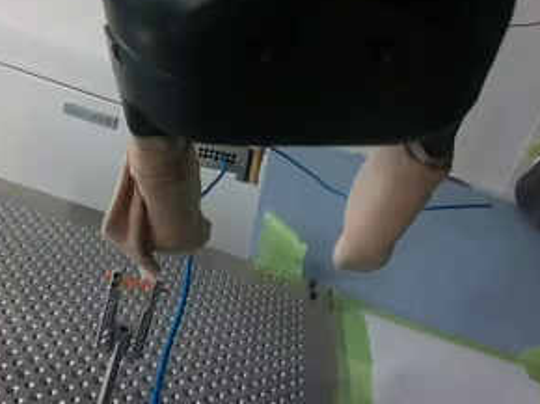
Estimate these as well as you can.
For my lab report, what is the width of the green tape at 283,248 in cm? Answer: 7.0 cm.
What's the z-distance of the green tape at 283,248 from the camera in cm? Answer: 83.7 cm.
